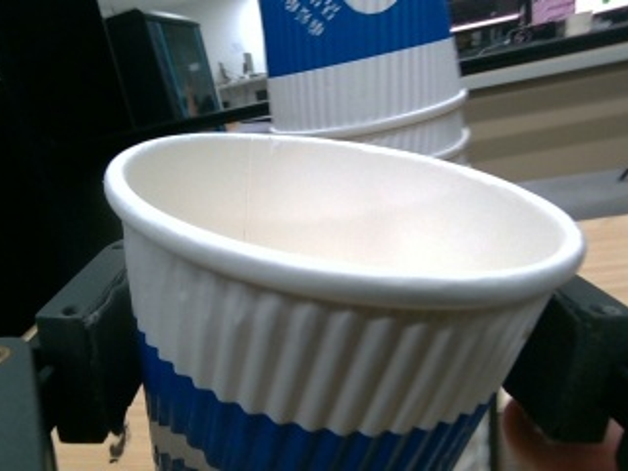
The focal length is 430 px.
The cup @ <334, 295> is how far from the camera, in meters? 0.045 m
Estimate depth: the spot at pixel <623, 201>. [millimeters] 2025 mm
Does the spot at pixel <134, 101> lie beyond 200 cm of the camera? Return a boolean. false
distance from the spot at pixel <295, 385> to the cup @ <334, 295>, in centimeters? 1.4 cm
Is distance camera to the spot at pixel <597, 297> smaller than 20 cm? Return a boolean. true
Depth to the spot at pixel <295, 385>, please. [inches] 2.0 in
